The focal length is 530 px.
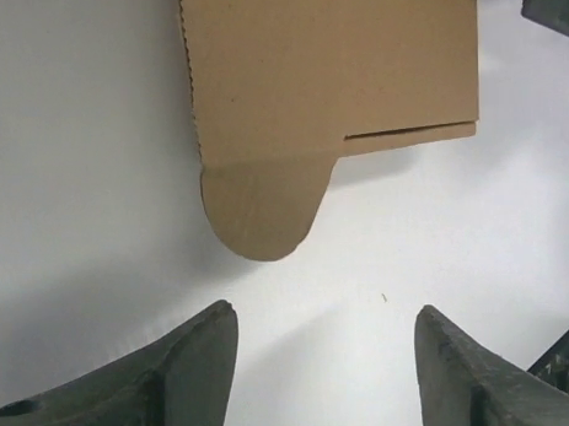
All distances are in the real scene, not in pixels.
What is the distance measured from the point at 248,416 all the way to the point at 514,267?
0.758ft

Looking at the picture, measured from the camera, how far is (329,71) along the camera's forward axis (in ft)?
0.535

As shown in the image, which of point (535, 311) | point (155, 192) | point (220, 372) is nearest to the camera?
point (220, 372)

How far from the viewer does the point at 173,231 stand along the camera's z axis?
184 millimetres

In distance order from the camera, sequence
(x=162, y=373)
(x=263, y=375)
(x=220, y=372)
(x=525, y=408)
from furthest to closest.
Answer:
1. (x=263, y=375)
2. (x=220, y=372)
3. (x=162, y=373)
4. (x=525, y=408)

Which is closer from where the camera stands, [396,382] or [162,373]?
[162,373]

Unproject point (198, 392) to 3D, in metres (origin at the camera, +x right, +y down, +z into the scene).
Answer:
(-0.017, 0.036, 0.107)

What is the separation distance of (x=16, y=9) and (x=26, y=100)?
0.023 m

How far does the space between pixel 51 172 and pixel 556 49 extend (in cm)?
35.1

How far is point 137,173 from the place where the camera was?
0.174 metres

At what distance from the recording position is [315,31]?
159mm

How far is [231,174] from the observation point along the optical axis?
15.9cm

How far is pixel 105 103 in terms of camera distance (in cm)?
16.6

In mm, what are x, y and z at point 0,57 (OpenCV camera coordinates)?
(-73, -40, 148)

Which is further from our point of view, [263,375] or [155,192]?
[263,375]

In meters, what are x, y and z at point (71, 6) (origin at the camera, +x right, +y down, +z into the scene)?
(-0.058, -0.057, 0.159)

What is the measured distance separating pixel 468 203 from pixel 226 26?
8.13 inches

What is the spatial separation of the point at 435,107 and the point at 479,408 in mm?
141

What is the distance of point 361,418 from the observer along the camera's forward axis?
0.844 ft

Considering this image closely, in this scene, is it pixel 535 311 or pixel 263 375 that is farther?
pixel 535 311

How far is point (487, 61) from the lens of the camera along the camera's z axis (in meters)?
0.307

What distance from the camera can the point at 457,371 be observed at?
89mm

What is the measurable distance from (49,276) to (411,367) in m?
0.196
